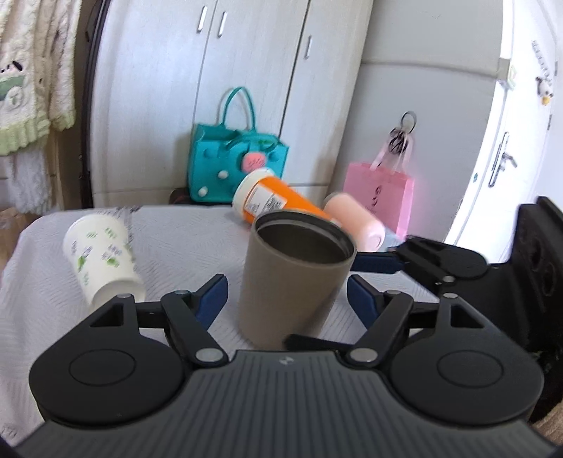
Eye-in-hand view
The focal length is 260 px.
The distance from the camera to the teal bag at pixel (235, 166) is 751 millimetres.
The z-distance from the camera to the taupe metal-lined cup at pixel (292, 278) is 153 millimetres.
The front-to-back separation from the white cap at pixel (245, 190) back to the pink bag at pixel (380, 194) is 596 millimetres.
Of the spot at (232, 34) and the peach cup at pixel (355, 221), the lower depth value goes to the peach cup at pixel (355, 221).
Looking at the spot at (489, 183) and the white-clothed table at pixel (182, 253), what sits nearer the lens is the white-clothed table at pixel (182, 253).
